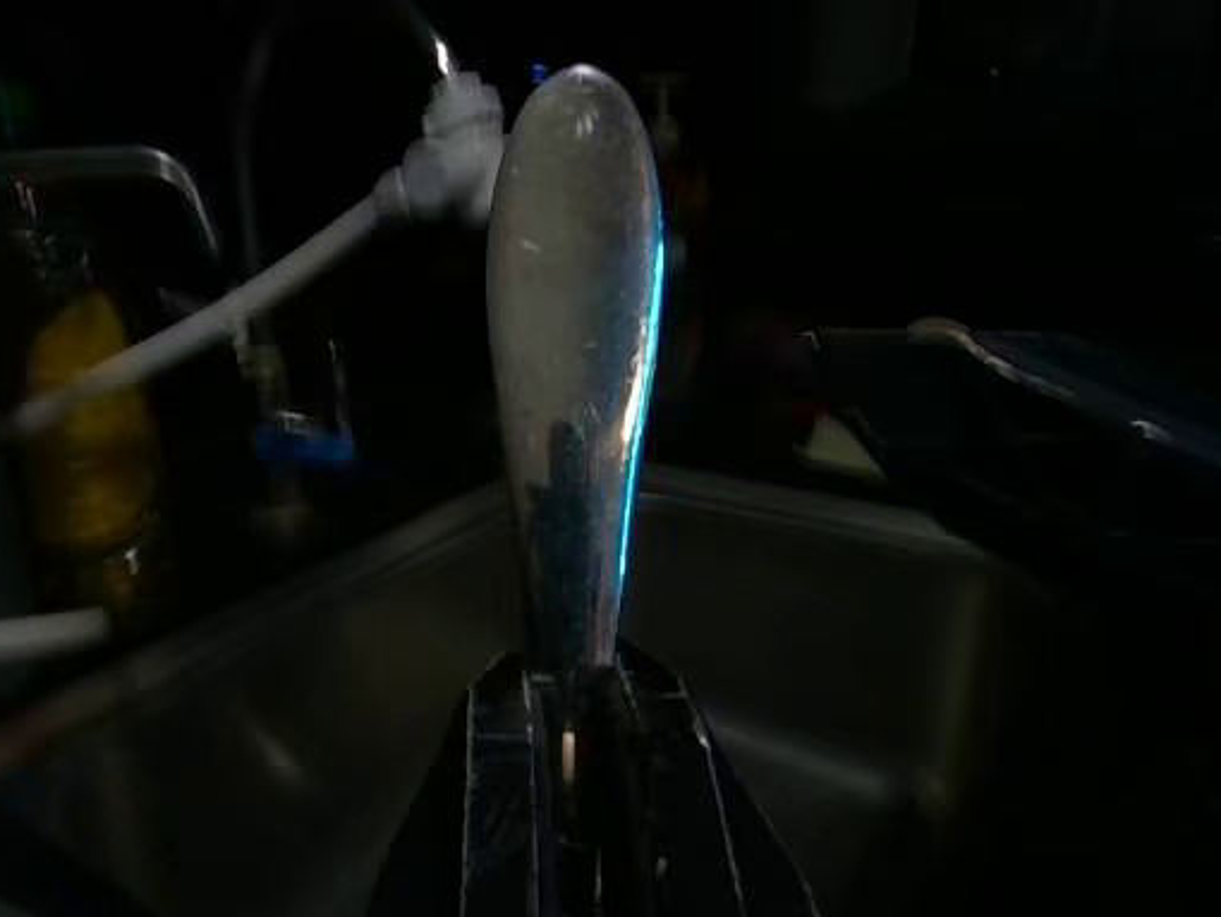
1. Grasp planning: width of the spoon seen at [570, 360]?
0.017 metres.
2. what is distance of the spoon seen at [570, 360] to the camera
0.102 metres.
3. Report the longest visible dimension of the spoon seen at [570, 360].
0.065 metres.
